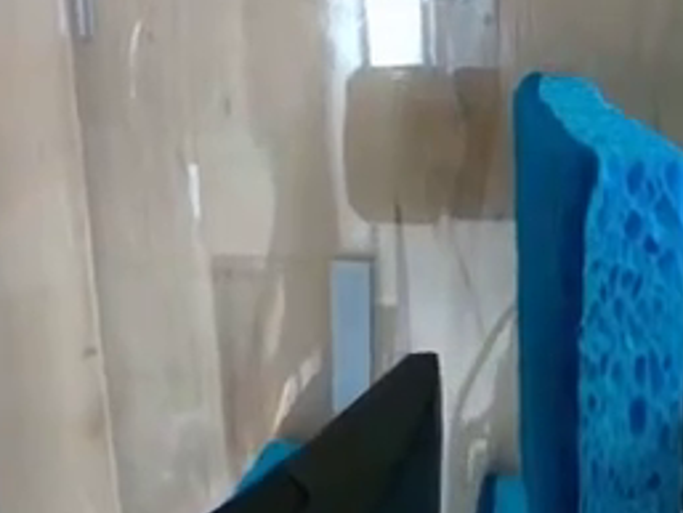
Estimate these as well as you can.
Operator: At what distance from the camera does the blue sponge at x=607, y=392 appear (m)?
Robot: 0.085
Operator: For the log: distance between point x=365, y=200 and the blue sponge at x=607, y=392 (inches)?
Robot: 4.6
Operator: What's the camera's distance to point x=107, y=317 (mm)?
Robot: 220
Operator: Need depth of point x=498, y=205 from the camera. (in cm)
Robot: 19.0
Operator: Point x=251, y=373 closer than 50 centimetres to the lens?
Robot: yes
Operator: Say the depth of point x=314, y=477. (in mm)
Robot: 73
